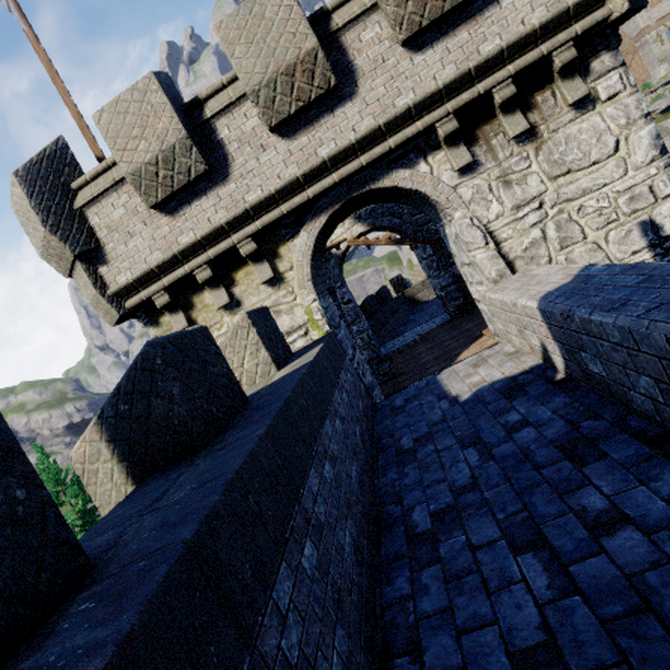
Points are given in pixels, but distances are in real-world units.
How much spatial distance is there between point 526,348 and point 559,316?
2421 mm

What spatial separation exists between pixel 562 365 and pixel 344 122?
5.27 meters

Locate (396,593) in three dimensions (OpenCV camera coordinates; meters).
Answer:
(0.46, 2.02, 3.74)

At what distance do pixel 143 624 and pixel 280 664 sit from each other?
0.91m

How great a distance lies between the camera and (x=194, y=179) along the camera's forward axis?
847cm

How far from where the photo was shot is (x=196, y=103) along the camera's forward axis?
337 inches

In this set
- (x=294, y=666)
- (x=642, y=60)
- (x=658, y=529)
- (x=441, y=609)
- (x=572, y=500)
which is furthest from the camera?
(x=642, y=60)

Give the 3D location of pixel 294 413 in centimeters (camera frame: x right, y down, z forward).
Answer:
(-38, 69, 419)

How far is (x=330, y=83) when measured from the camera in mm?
8054

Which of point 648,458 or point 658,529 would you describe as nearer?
point 658,529

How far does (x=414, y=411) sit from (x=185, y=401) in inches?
189

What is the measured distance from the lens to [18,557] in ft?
6.04

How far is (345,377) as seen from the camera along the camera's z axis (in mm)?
7807

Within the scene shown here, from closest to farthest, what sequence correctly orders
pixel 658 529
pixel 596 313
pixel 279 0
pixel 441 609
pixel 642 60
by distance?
pixel 658 529 → pixel 441 609 → pixel 596 313 → pixel 279 0 → pixel 642 60

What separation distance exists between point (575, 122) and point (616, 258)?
2385 millimetres

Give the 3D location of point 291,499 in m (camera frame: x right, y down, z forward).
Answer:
(-0.30, 1.10, 3.17)

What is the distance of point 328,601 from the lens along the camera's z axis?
9.60ft

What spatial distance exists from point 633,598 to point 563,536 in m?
0.72

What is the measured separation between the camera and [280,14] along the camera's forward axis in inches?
306

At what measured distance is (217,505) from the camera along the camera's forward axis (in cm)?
226

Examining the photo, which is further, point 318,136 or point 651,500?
point 318,136

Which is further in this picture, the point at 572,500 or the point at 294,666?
the point at 572,500

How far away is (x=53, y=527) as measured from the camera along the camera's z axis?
6.78 feet
